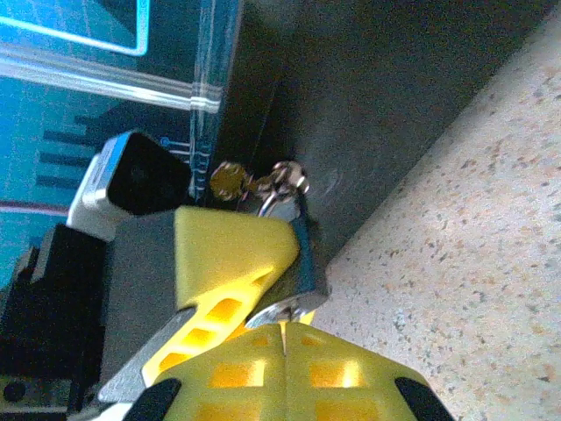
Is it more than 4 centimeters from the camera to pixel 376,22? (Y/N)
Y.
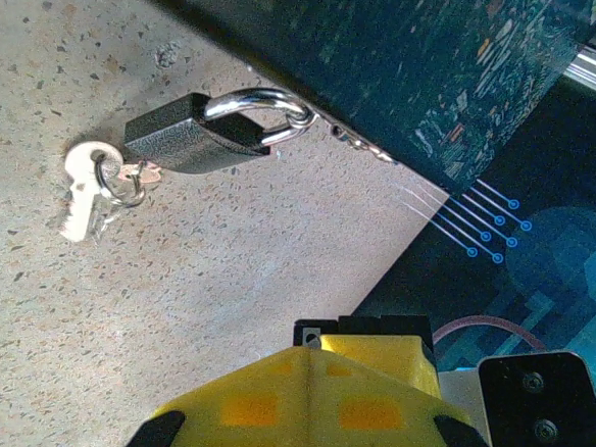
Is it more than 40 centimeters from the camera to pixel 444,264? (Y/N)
Y.
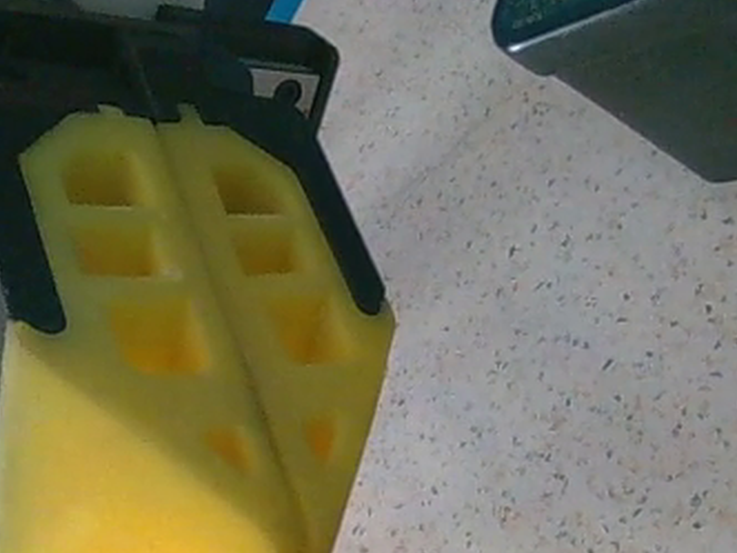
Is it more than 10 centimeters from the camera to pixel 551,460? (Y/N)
Y.
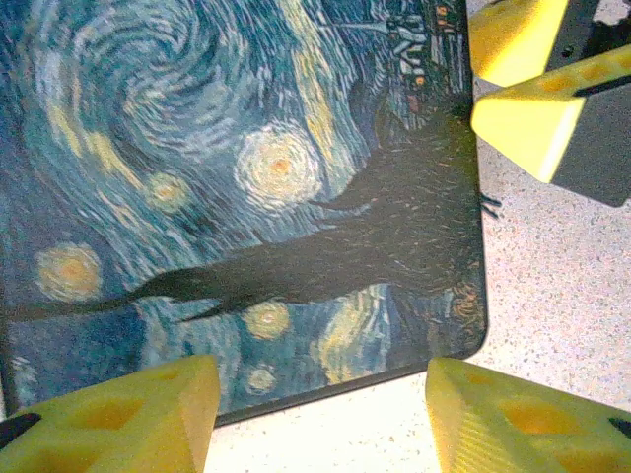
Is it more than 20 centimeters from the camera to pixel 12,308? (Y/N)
N.
